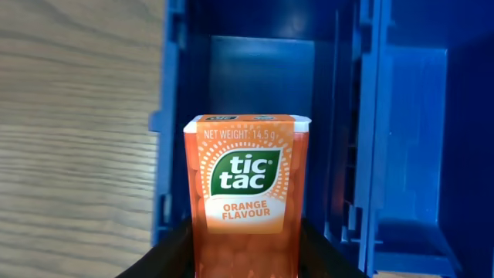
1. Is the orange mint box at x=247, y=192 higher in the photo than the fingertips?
Yes.
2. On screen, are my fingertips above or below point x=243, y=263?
Above.
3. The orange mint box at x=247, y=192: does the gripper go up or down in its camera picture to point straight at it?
Up.
